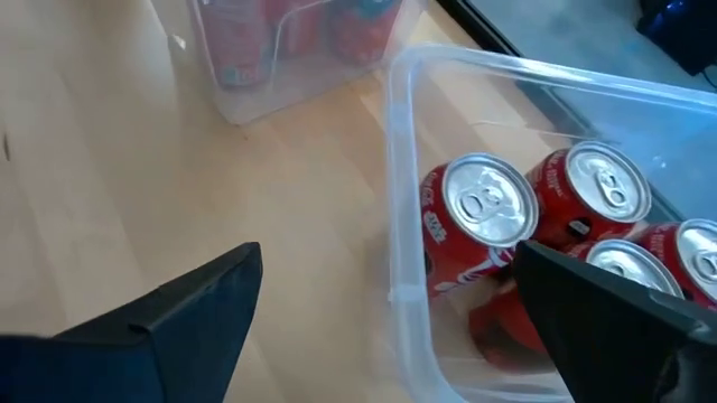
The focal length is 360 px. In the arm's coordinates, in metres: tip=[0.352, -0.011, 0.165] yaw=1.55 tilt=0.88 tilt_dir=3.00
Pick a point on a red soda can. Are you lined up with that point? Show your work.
Red soda can: at (478, 203)
Going straight down, the gripper lands at: (337, 346)
Offset right in the image: about 0.058 m
Offset up in the image: about 0.052 m
Image right, in the arm's axes = (cos(yaw), sin(yaw)) = (cos(1.55), sin(1.55)) = (0.021, 1.000)
Image up, in the arm's axes = (-sin(yaw), cos(yaw)) = (-1.000, 0.021)
Move = offset right * image right + offset up * image up = 0.058 * (0.021, 1.000) + 0.052 * (-1.000, 0.021) = (-0.051, 0.059) m
Goal = tip + move = (0.352, -0.011) + (-0.051, 0.059) = (0.301, 0.048) m
Length of the move = sqrt((-0.051)^2 + 0.059^2) = 0.078 m
Lined up (within 0.02 m)? 0.078 >= 0.02, so no
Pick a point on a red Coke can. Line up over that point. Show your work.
Red Coke can: at (680, 242)
Going straight down, the gripper lands at: (337, 346)
Offset right in the image: about 0.176 m
Offset up in the image: about 0.041 m
Image right, in the arm's axes = (cos(yaw), sin(yaw)) = (cos(1.55), sin(1.55)) = (0.021, 1.000)
Image up, in the arm's axes = (-sin(yaw), cos(yaw)) = (-1.000, 0.021)
Move = offset right * image right + offset up * image up = 0.176 * (0.021, 1.000) + 0.041 * (-1.000, 0.021) = (-0.037, 0.177) m
Goal = tip + move = (0.352, -0.011) + (-0.037, 0.177) = (0.315, 0.166) m
Length of the move = sqrt((-0.037)^2 + 0.177^2) = 0.181 m
Lined up to begin with (within 0.02 m)? 0.181 >= 0.02, so no
